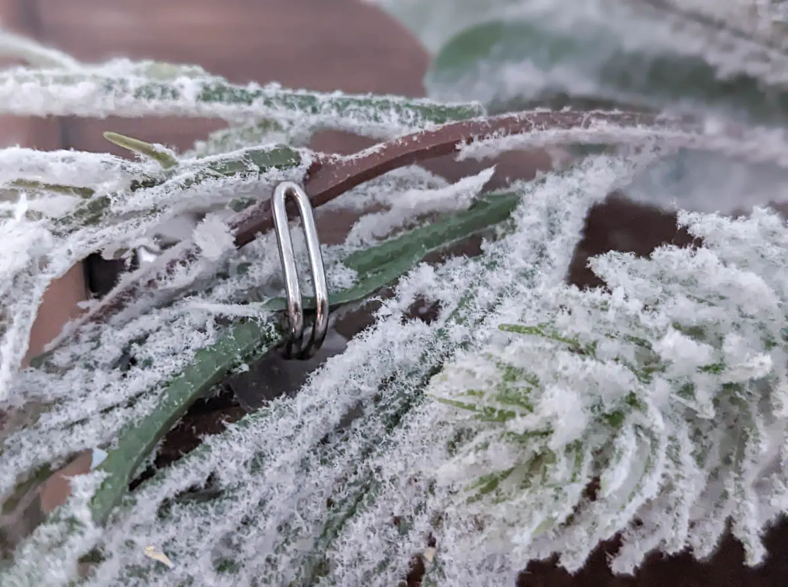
the silver metal loop length - 0.021 metres
the silver metal loop width, estimated - 0.005 metres
the green leaf seen at column 142, row 149 z distance from camera - 0.089 metres
the green leaf seen at column 142, row 149 ↔ the green stem seen at column 176, row 408 distance - 0.031 metres
